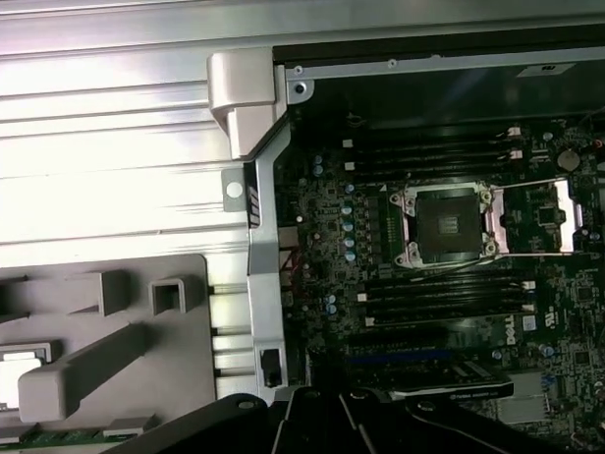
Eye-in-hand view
the grey fixture plate near 185,364 distance to camera: 36.2 cm
the spot at pixel 584,300 distance to camera: 35.2 cm
the spot at pixel 78,341 distance to camera: 36.1 cm
the spot at pixel 163,100 distance to camera: 37.4 cm
the spot at pixel 1,281 distance to camera: 33.7 cm
